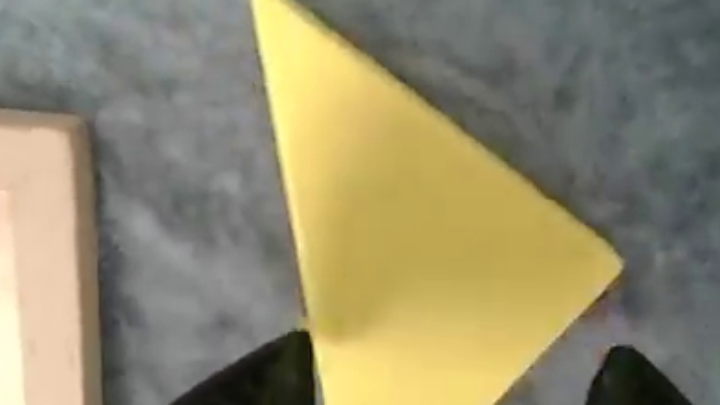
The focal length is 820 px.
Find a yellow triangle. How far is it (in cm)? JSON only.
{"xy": [444, 273], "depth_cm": 12.4}
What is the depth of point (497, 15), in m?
0.12
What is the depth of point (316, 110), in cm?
11.7
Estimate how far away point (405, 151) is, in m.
0.12
